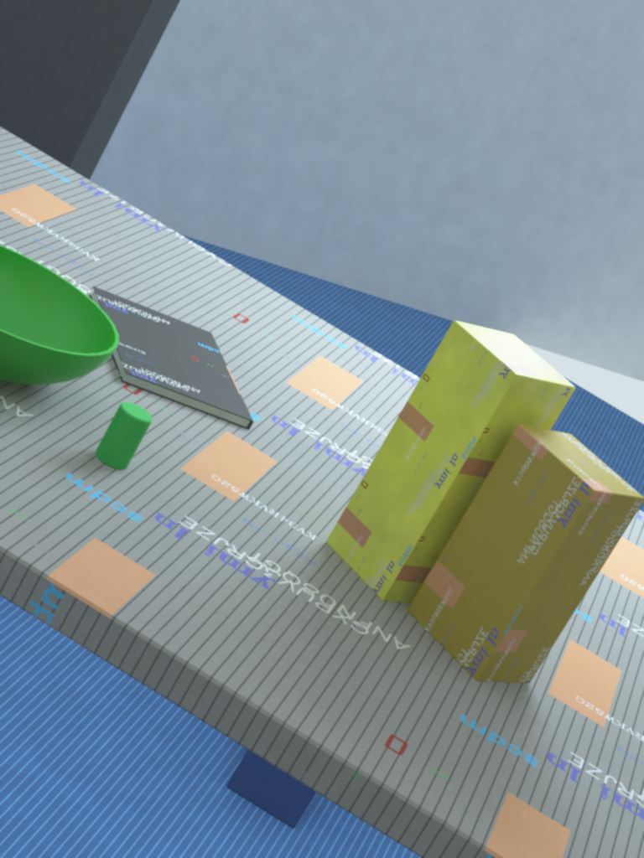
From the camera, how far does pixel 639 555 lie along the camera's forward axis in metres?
2.05

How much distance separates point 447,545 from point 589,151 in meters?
4.61

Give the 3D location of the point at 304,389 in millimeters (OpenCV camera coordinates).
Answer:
(-16, -36, 1992)

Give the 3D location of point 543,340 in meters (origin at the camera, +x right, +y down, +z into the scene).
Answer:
(0.651, -0.260, 6.426)

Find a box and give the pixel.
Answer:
(443,455)

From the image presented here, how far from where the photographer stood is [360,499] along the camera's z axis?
1.67m

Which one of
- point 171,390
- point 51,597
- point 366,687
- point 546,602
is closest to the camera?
point 51,597

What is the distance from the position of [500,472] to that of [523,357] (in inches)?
3.62

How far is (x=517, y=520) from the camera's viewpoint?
5.203ft

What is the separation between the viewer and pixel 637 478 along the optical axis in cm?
574.3

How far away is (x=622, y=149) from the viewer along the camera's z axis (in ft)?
20.23

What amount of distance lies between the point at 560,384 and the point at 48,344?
407 mm

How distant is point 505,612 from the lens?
1.58 metres

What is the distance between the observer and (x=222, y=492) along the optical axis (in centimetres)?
167.4

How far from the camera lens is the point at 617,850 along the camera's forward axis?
57.63 inches

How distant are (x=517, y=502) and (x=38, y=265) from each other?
1.445ft

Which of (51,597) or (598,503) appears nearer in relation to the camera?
(51,597)

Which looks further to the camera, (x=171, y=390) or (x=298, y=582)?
(x=171, y=390)
